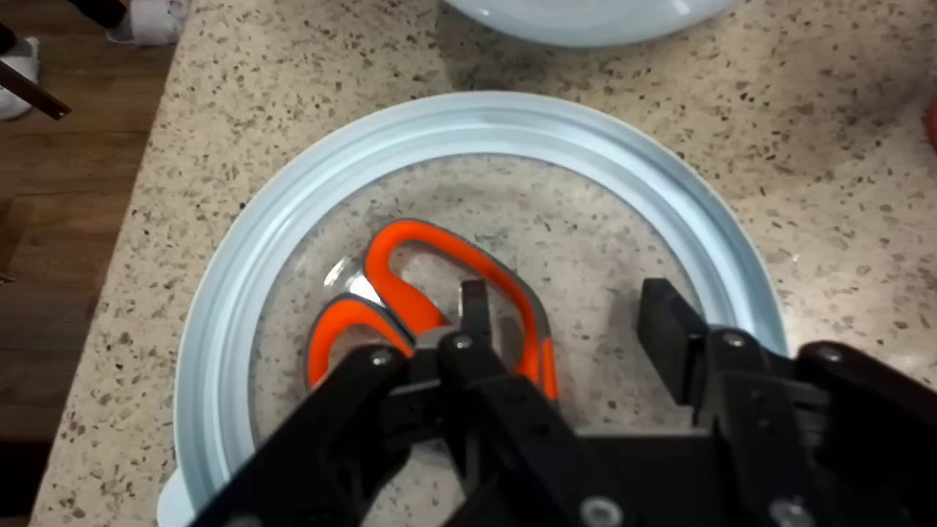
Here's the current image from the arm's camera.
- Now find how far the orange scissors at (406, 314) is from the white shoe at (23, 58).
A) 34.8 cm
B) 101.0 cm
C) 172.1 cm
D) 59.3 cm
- C
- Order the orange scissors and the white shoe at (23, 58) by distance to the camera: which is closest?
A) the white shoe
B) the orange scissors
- B
